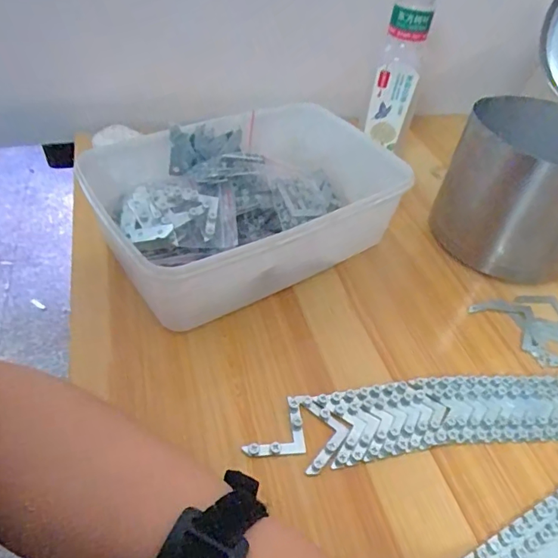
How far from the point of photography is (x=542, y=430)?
1.103 ft

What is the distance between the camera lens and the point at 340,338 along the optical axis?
42.3cm

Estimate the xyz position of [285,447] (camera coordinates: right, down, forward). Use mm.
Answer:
(5, 112, 310)

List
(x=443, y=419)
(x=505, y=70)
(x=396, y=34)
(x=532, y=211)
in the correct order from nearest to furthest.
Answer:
1. (x=443, y=419)
2. (x=532, y=211)
3. (x=396, y=34)
4. (x=505, y=70)

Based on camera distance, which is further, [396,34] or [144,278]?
[396,34]

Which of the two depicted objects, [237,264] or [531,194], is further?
[531,194]

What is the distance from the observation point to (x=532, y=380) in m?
0.365

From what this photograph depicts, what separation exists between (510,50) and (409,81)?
10.18 inches

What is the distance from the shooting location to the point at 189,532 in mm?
214

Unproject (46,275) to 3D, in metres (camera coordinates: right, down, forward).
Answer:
(-0.706, -0.012, 1.412)

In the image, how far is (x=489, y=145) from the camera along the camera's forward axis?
0.410 meters

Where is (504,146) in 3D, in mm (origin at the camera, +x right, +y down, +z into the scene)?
(195, -115, 403)

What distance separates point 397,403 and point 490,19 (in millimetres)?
525

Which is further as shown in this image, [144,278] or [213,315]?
[213,315]

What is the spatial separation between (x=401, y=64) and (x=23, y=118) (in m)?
0.430

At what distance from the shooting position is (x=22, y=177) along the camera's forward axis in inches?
69.70

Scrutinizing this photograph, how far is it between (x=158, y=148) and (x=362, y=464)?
0.326m

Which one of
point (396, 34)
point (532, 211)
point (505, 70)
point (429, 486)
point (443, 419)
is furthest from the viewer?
point (505, 70)

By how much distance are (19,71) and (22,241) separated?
1.170m

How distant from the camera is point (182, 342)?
14.40 inches

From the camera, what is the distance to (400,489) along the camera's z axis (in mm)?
298

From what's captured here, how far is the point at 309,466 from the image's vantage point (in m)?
0.302

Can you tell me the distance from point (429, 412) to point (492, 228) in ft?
0.653
